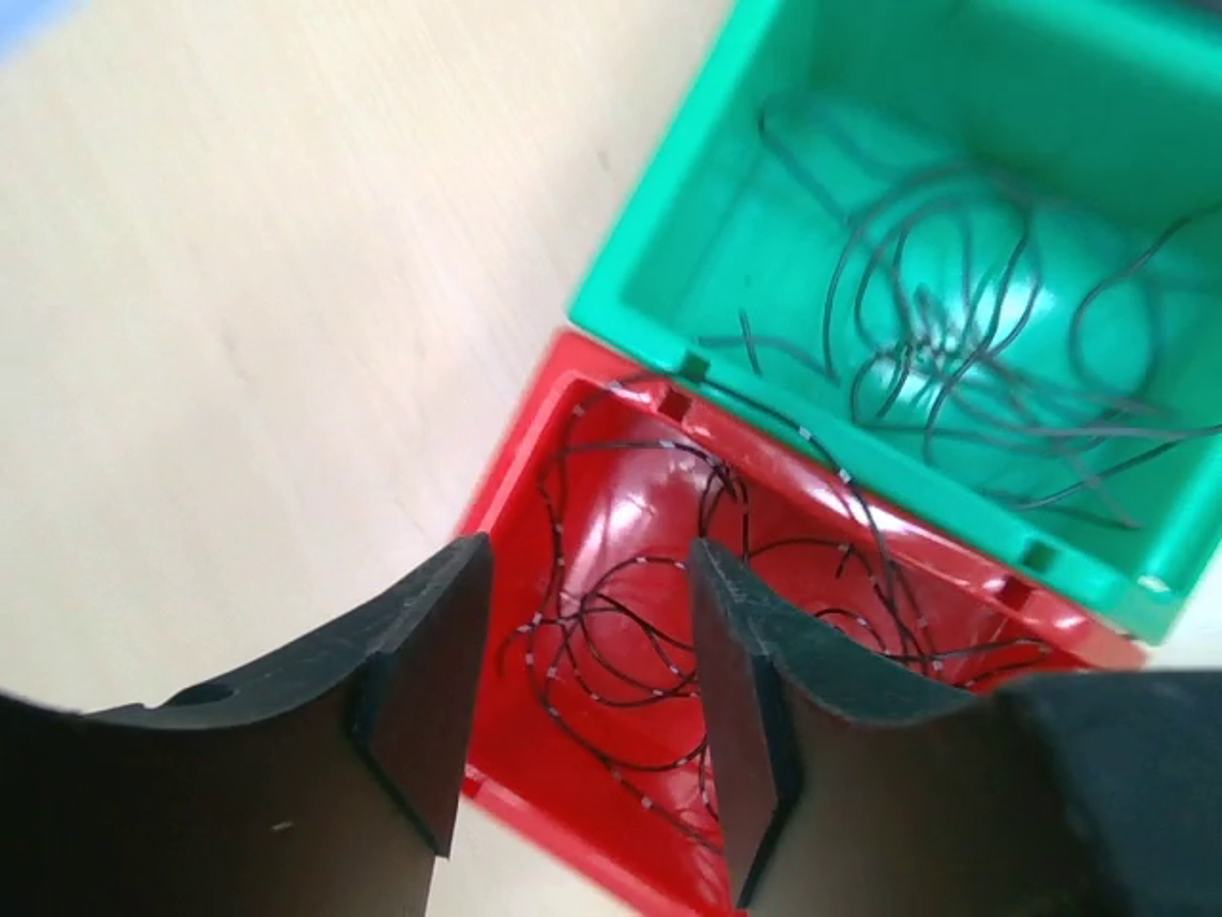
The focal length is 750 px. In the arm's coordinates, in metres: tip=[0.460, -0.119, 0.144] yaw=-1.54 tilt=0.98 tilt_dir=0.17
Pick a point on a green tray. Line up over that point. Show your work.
Green tray: at (1083, 96)
Spot straight below the gripper: (663, 538)
Gap right in the image ~ 0.113 m
Gap up in the image ~ 0.109 m
Image right, in the arm's axes = (cos(yaw), sin(yaw)) = (cos(-1.54), sin(-1.54)) = (0.031, -1.000)
Image up, in the arm's axes = (-sin(yaw), cos(yaw)) = (1.000, 0.031)
Move = gap right * image right + gap up * image up = 0.113 * (0.031, -1.000) + 0.109 * (1.000, 0.031) = (0.113, -0.110) m
Target = tip + move = (0.460, -0.119) + (0.113, -0.110) = (0.573, -0.229) m
Distance to move = sqrt(0.113**2 + (-0.110)**2) = 0.158 m
Lined up to begin with (within 0.02 m)? 0.158 >= 0.02, so no
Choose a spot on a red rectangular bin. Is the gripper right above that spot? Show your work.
Red rectangular bin: at (634, 495)
Spot straight below the gripper: (663, 538)
Gap right in the image ~ -0.010 m
Gap up in the image ~ 0.014 m
Image right, in the arm's axes = (cos(yaw), sin(yaw)) = (cos(-1.54), sin(-1.54)) = (0.031, -1.000)
Image up, in the arm's axes = (-sin(yaw), cos(yaw)) = (1.000, 0.031)
Move = gap right * image right + gap up * image up = -0.010 * (0.031, -1.000) + 0.014 * (1.000, 0.031) = (0.014, 0.010) m
Target = tip + move = (0.460, -0.119) + (0.014, 0.010) = (0.474, -0.109) m
Distance to move = sqrt(0.014**2 + 0.010**2) = 0.017 m
Lined up (within 0.02 m)? 0.017 < 0.02, so yes
